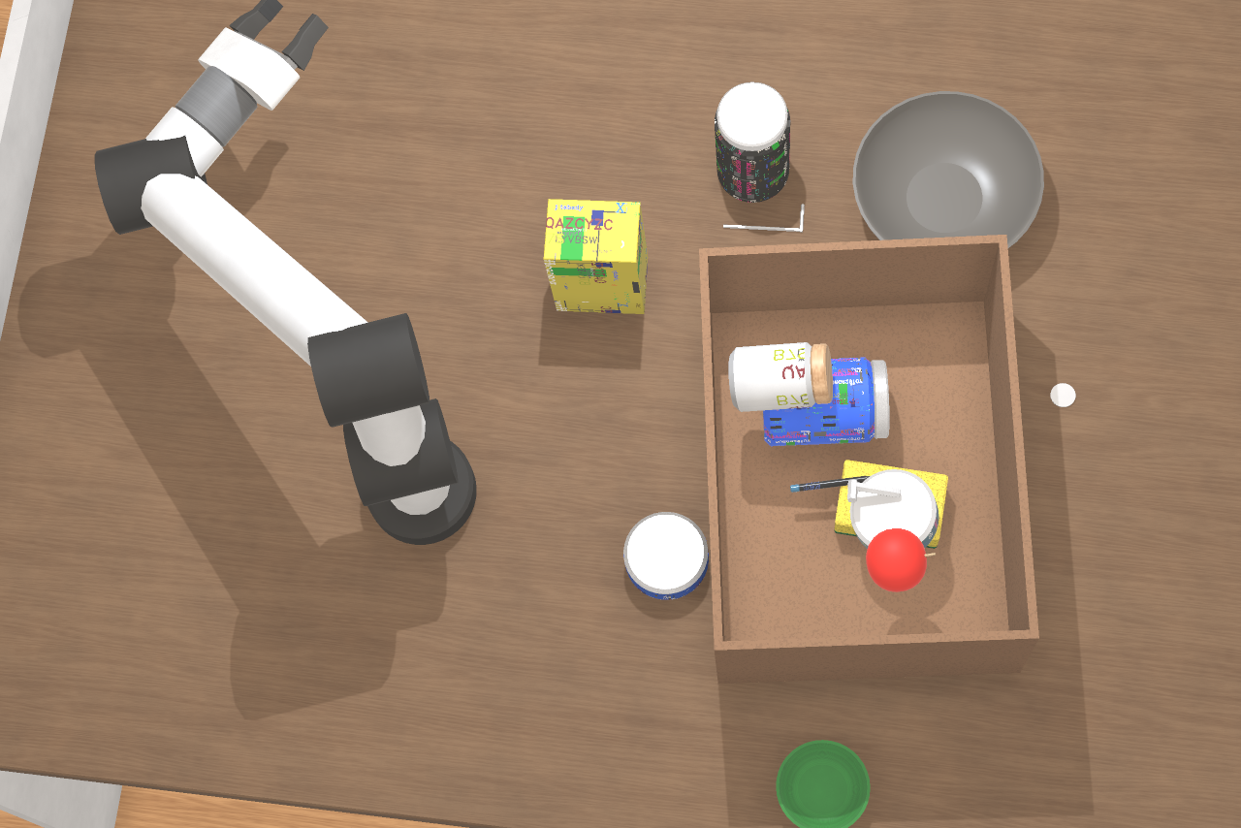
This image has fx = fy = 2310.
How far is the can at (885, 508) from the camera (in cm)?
225.6
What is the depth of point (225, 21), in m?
2.557
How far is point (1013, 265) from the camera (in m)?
2.416
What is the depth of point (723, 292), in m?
2.358
